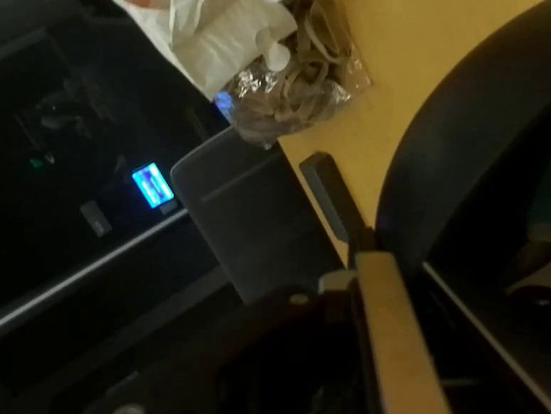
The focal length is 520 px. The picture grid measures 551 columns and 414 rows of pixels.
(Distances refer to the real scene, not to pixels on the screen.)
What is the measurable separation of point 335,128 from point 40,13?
2.143 m

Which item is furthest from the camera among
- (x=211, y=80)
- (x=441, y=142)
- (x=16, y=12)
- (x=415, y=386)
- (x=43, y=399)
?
(x=43, y=399)

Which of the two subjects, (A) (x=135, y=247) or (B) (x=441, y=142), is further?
(A) (x=135, y=247)

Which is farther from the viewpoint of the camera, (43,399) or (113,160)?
(43,399)

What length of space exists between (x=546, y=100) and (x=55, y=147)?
100.59 inches

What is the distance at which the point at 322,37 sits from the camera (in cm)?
47.6

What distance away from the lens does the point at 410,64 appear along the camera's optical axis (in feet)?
1.354

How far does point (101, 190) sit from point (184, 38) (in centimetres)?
223.6

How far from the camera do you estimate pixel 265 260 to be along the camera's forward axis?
1.224 meters

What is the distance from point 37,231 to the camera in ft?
8.007

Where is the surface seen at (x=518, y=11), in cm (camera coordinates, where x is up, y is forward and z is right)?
(11.1, 28.9, 13.8)

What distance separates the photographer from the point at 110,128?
2.479 meters

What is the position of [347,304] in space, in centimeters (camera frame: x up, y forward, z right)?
(-2.3, 12.2, 1.7)

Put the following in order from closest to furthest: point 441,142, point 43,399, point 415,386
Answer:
point 415,386
point 441,142
point 43,399

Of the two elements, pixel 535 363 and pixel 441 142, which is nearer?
pixel 535 363

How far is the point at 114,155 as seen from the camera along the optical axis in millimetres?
2499

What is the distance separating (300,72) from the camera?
0.484 meters

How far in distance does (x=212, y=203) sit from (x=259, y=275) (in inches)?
9.02

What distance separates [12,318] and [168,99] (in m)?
1.213

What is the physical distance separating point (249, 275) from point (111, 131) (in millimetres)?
1529

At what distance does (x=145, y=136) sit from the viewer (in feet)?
8.321

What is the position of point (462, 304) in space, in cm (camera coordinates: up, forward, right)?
(-1.9, 10.2, 3.7)

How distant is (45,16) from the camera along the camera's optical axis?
7.567 feet
